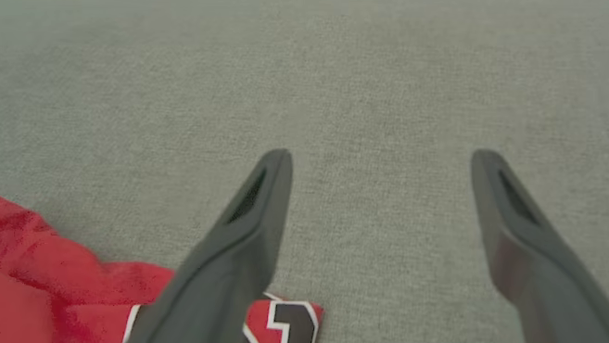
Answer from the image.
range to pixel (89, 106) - 36.2 centimeters
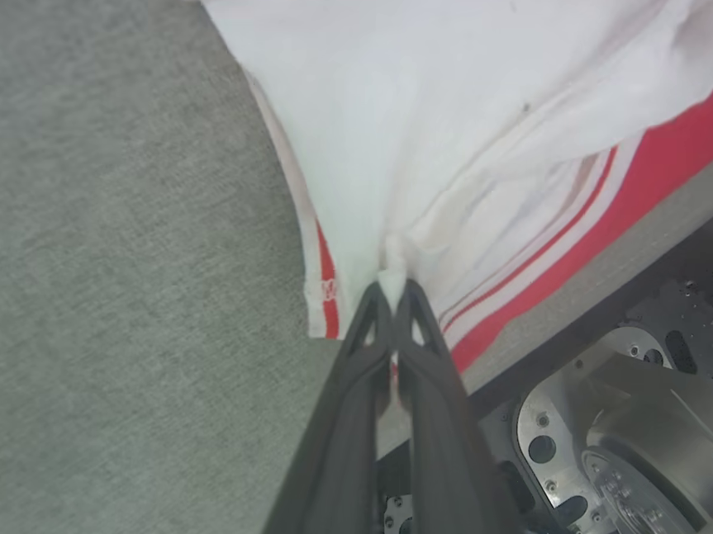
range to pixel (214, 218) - 11.7 centimeters
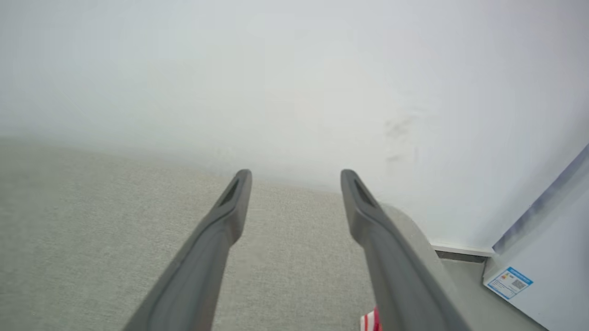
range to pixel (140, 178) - 38.3 centimeters
